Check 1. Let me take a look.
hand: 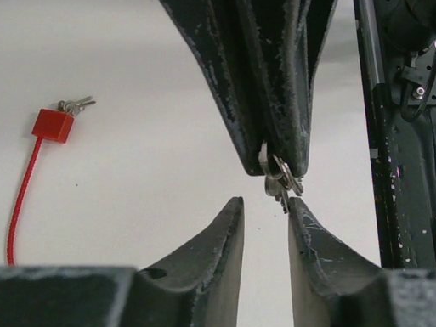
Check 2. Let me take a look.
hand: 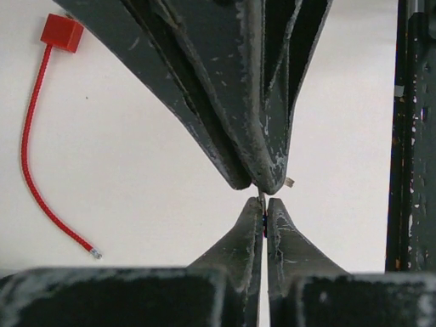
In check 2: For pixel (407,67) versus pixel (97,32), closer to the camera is pixel (97,32).
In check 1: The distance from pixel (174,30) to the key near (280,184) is 0.402 m.
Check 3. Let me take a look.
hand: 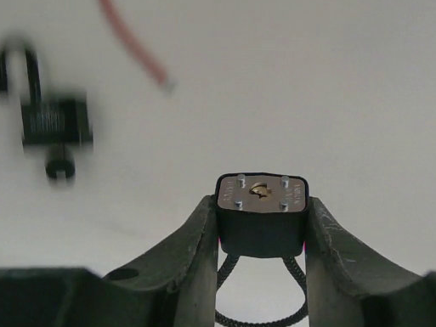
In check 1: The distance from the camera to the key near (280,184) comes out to 0.111 m.
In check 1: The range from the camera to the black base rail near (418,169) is 0.404 m.
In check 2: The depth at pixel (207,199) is 0.399 m.
